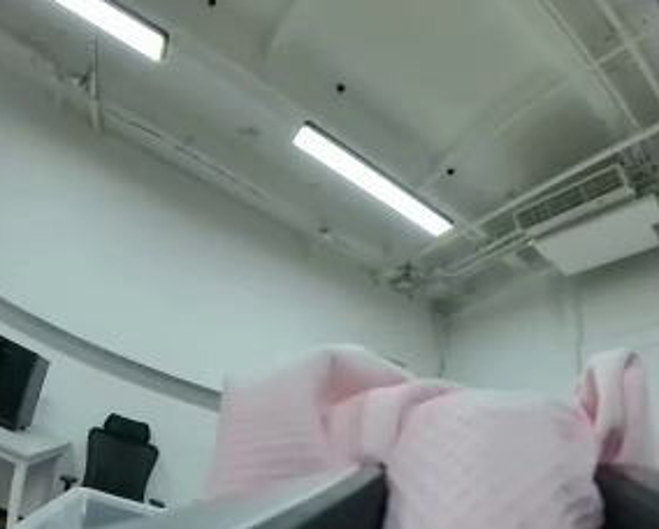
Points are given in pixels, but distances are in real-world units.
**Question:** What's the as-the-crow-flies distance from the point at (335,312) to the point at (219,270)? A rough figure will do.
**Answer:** They're about 1.11 m apart.

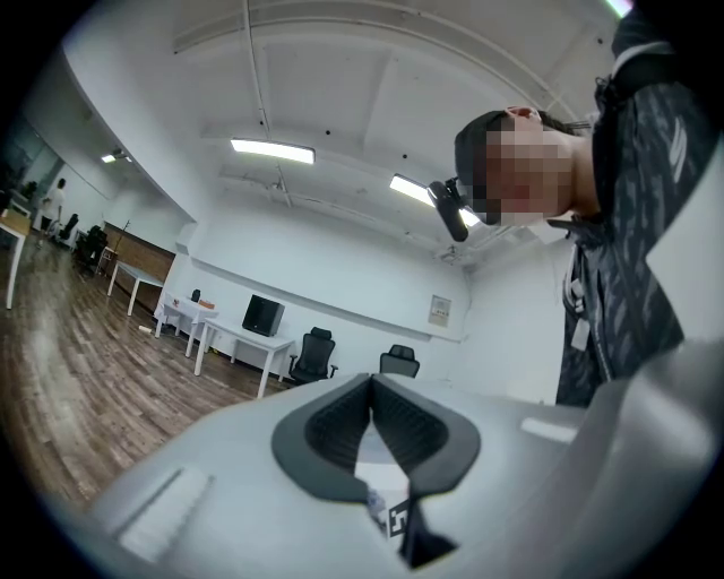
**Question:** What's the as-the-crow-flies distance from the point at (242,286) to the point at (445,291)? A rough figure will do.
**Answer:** They're about 3.79 m apart.

